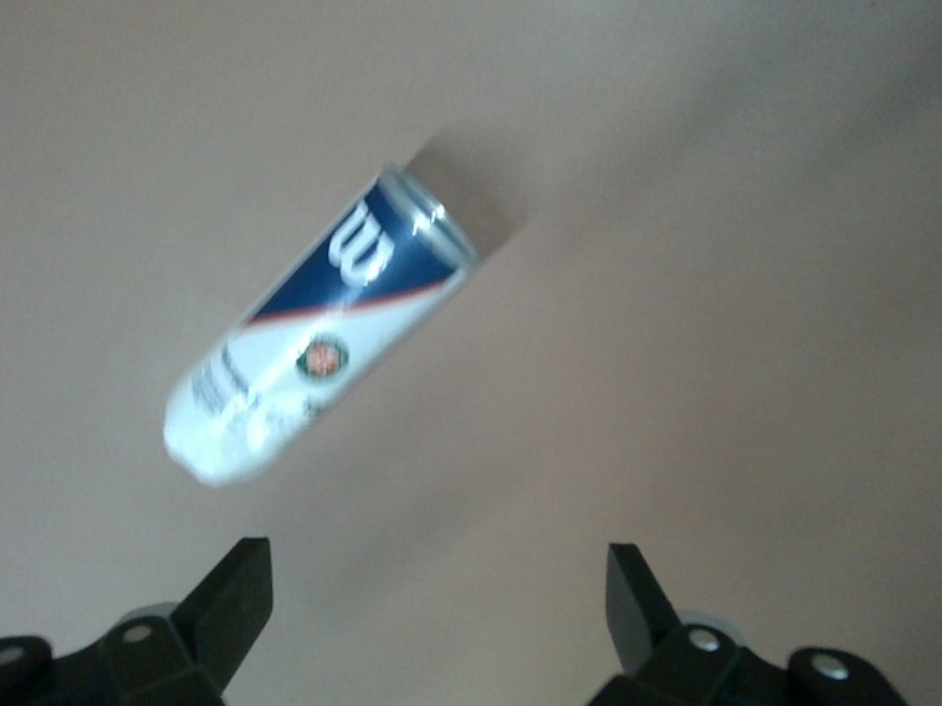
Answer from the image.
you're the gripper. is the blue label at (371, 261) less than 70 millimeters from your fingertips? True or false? false
